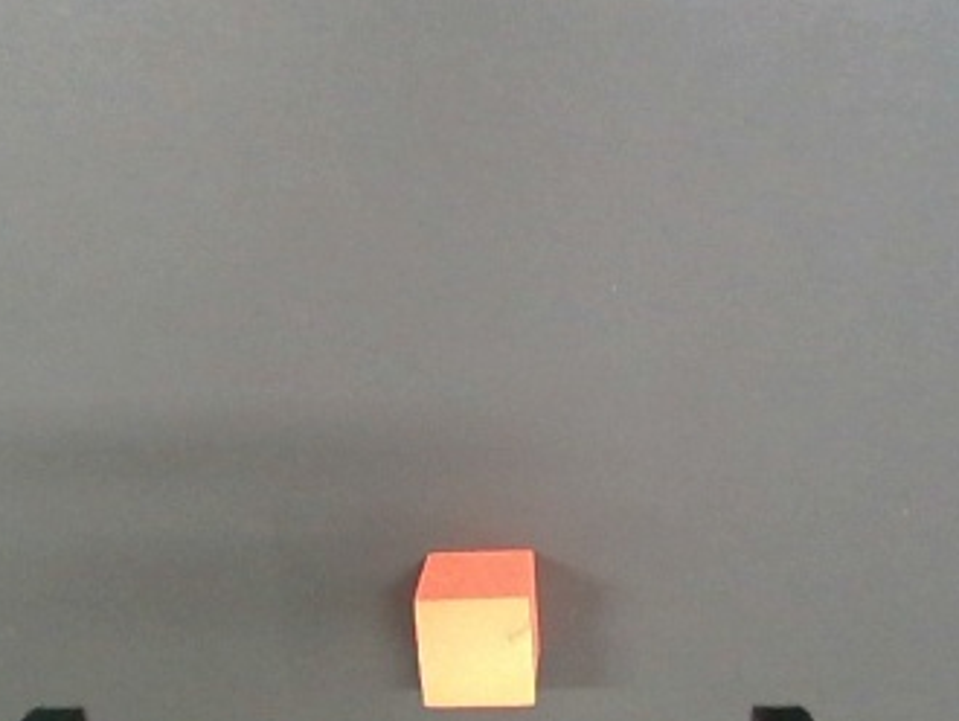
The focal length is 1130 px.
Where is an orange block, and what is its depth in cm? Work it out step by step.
Position in the image: (475, 600)
Edge pixels: (474, 554), (481, 705)
Span in pixels = sqrt((481 - 474)**2 + (705 - 554)**2) = 151 px
True span ~ 8.1 cm
Distance from the camera = focal length * true span / span in pixels = 1130 * 8.1 / 151 = 60.6 cm
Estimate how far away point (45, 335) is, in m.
0.63
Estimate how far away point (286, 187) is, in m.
0.60
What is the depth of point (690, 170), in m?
0.58
